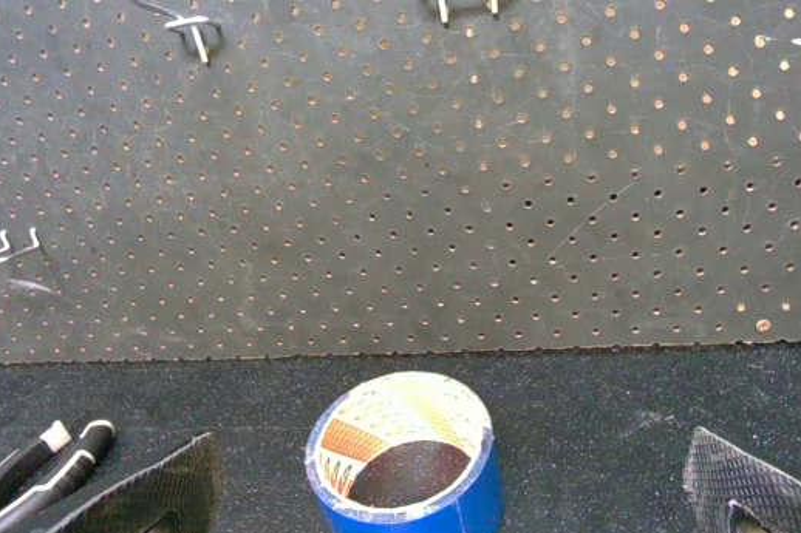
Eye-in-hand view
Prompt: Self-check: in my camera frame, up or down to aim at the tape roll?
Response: Down

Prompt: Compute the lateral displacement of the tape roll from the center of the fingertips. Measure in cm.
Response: 3.4 centimeters to the left

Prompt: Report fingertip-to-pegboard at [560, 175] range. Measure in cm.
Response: 23.1 centimeters

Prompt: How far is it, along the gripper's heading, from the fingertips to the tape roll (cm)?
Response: 14.0 centimeters

